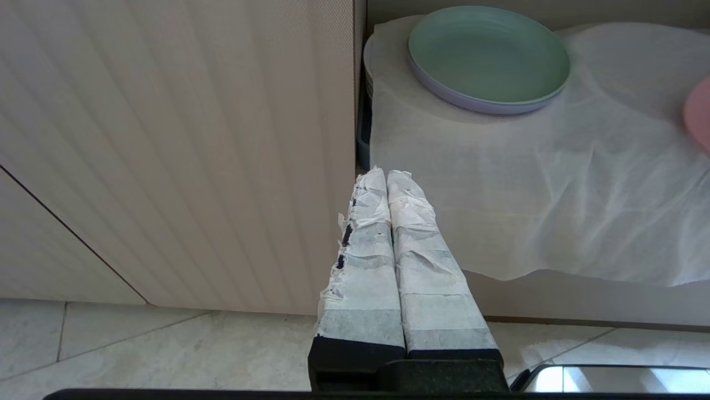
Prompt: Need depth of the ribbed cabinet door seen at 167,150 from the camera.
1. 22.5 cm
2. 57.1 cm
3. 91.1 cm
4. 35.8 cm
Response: 4.

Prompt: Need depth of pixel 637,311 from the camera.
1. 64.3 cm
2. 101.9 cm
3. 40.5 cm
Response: 1.

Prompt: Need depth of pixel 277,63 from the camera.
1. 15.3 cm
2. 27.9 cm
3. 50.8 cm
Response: 2.

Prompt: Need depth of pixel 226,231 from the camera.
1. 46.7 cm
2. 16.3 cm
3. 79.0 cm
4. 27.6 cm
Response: 1.

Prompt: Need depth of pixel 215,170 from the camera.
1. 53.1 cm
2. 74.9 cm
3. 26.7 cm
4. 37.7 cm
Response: 4.

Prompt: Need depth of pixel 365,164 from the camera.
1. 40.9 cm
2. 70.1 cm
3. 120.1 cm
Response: 1.

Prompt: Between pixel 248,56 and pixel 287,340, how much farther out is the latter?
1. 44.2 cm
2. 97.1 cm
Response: 1.

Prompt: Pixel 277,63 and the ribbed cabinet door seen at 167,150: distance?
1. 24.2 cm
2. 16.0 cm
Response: 2.

